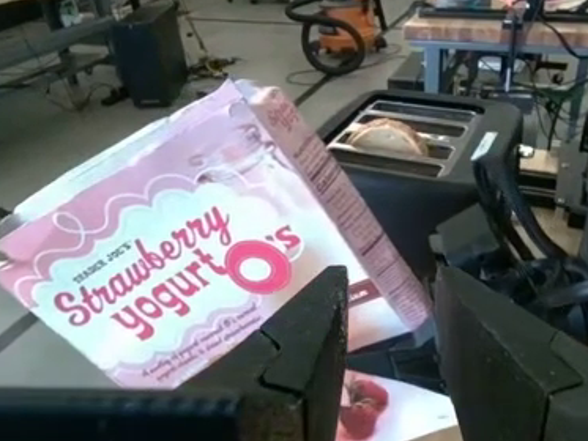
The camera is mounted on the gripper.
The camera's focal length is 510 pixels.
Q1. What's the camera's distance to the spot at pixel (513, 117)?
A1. Looks like 0.575 metres.

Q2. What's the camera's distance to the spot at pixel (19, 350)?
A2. Looks like 1.841 metres.

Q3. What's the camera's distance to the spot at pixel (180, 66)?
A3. Looks like 3.976 metres.

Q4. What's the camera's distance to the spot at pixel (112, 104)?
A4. Looks like 3.853 metres.

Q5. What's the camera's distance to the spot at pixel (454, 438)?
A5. Looks like 0.435 metres.

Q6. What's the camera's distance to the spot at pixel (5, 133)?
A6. Looks like 3.558 metres.

